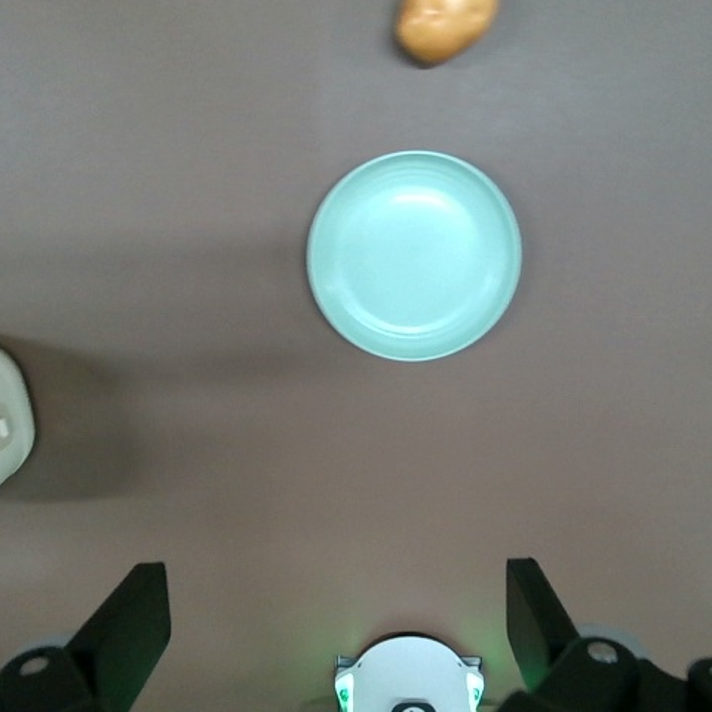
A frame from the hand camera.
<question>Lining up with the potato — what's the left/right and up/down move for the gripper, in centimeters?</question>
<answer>For the TCP to aim directly at the potato, the required in-plane correction is 5.5 centimeters right and 27.6 centimeters up.</answer>
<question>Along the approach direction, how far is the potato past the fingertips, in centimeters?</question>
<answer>In the gripper's forward direction, the gap from the tips to the potato measures 34.2 centimeters.</answer>
